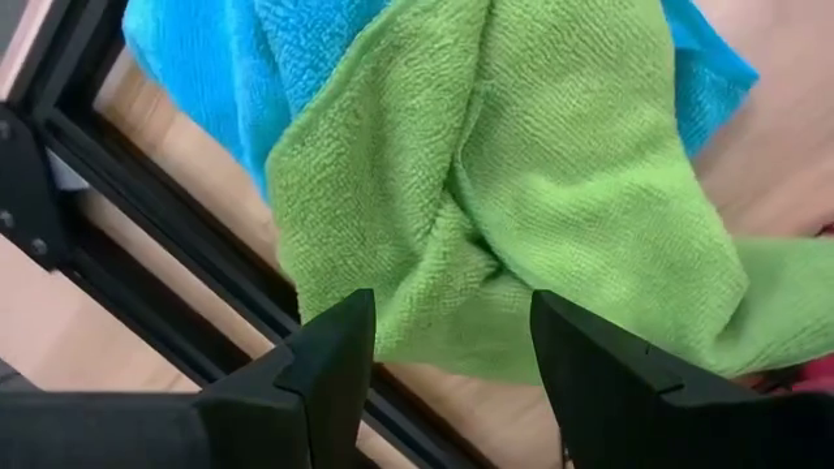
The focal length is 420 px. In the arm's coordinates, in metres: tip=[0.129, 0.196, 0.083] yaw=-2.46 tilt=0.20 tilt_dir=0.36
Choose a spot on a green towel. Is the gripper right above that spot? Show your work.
Green towel: at (523, 183)
Where the gripper would land: (470, 265)
Gap right in the picture ≈ 0.016 m
Gap up in the picture ≈ 0.027 m
Picture right, in the arm's axes = (cos(yaw), sin(yaw)) = (cos(-2.46), sin(-2.46)) = (-0.777, -0.630)
Picture up, in the arm's axes = (-sin(yaw), cos(yaw)) = (0.630, -0.777)
Move = gap right × picture right + gap up × picture up = 0.016 × (-0.777, -0.630) + 0.027 × (0.630, -0.777) = (0.005, -0.031) m
Target = tip + move = (0.129, 0.196) + (0.005, -0.031) = (0.134, 0.165) m
Length of the move = √(0.005² + (-0.031)²) = 0.031 m
Lined up (within 0.02 m)? 0.031 ≥ 0.02, so no
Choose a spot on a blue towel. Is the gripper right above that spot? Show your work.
Blue towel: at (209, 78)
Where the gripper would land: (470, 265)
Gap right in the picture ≈ -0.103 m
Gap up in the picture ≈ 0.063 m
Picture right, in the arm's axes = (cos(yaw), sin(yaw)) = (cos(-2.46), sin(-2.46)) = (-0.777, -0.630)
Picture up, in the arm's axes = (-sin(yaw), cos(yaw)) = (0.630, -0.777)
Move = gap right × picture right + gap up × picture up = -0.103 × (-0.777, -0.630) + 0.063 × (0.630, -0.777) = (0.120, 0.016) m
Target = tip + move = (0.129, 0.196) + (0.120, 0.016) = (0.249, 0.212) m
Length of the move = √(0.120² + 0.016²) = 0.121 m
Lined up (within 0.02 m)? 0.121 ≥ 0.02, so no
